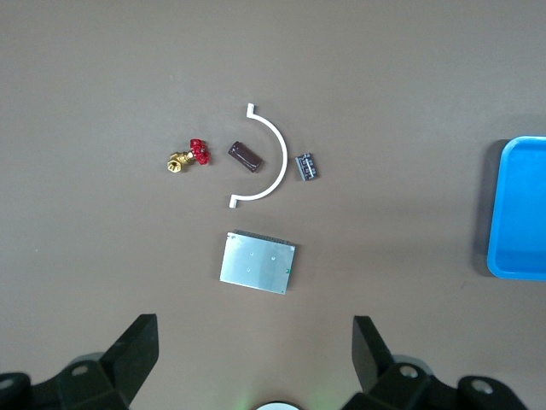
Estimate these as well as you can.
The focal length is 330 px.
> From the camera, how far is the spot at (x=155, y=331) (centimetres)? No need to be exact.
15
> what depth is the spot at (x=220, y=48) at
(in centimetres) No need to be exact.
62
> What's the range from the camera to the spot at (x=449, y=335) (centimetres)? No need to be exact.
67
> 33 centimetres — is the spot at (x=83, y=211) closer than that to the camera? Answer yes or no.
No
> Distance between the spot at (x=83, y=211) and the spot at (x=75, y=152) please
(in centimetres) No need to be exact.
12
